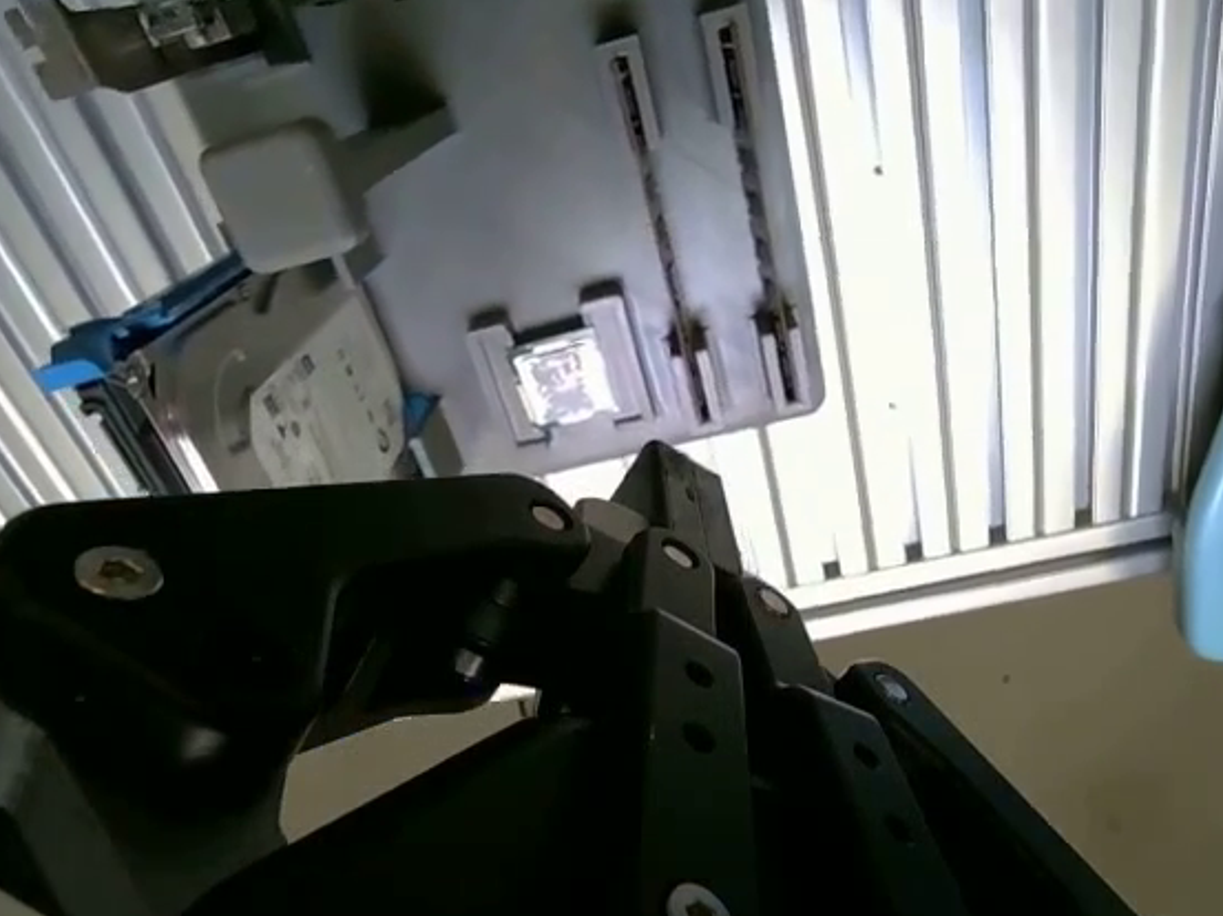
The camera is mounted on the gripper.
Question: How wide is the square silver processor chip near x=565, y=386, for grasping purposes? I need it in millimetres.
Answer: about 36 mm

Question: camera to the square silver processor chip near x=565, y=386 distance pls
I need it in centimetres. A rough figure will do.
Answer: about 36 cm

